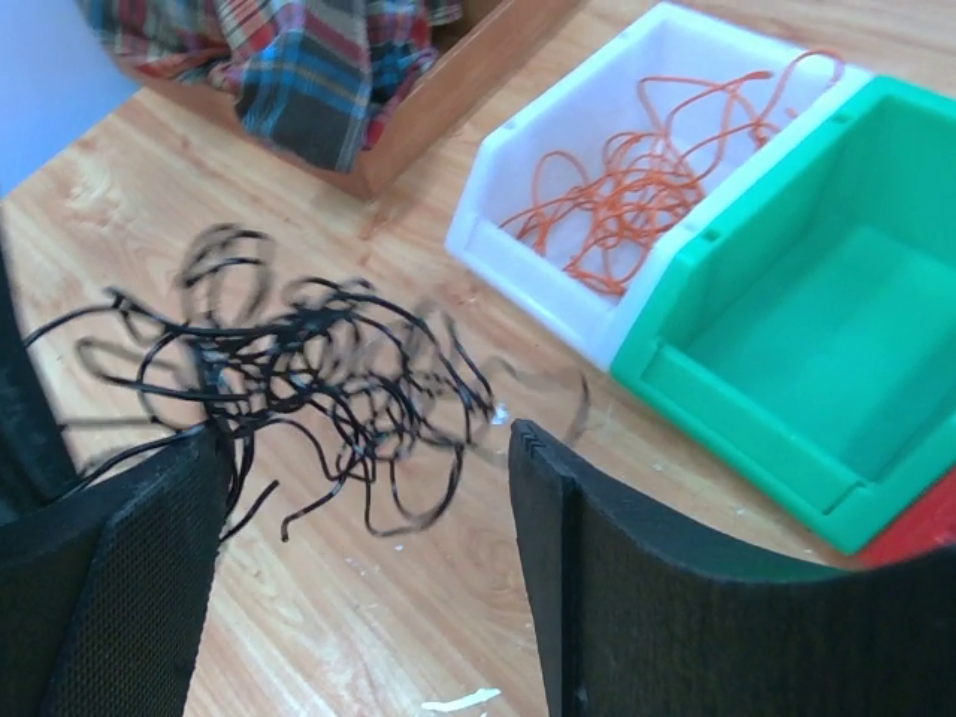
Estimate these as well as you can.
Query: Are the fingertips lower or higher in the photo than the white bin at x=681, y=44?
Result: In the photo, the fingertips appear lower than the white bin at x=681, y=44.
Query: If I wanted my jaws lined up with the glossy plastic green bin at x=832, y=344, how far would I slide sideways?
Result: The lateral move that lines the hand up with the glossy plastic green bin at x=832, y=344 is 222 mm right.
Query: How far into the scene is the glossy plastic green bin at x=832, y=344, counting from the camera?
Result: From where the picture was taken, the glossy plastic green bin at x=832, y=344 is about 316 mm away.
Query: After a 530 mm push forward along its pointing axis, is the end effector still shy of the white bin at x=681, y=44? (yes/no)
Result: no
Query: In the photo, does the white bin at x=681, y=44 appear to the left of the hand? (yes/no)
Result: no
